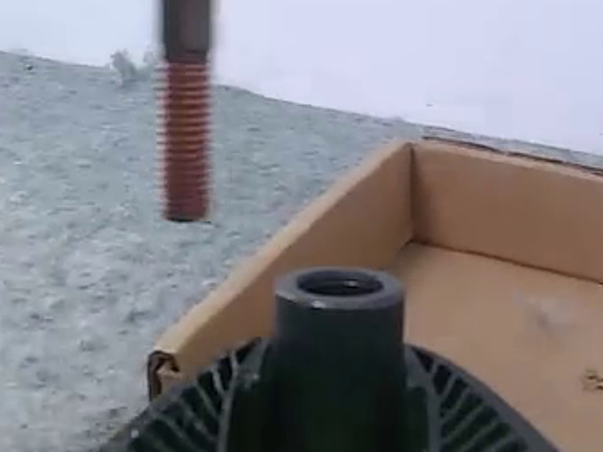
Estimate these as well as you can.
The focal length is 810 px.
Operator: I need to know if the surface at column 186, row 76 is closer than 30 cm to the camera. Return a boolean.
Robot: true
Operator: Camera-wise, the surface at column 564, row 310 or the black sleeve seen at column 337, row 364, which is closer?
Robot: It's the black sleeve seen at column 337, row 364.
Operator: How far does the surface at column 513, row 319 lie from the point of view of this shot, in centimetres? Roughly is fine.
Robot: Roughly 28 cm from the viewpoint.
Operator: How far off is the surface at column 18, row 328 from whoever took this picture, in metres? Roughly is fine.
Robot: Its depth is about 0.27 m.
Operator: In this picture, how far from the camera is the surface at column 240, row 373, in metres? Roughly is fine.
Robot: 0.12 m or so.
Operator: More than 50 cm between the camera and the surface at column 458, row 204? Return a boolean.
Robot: false
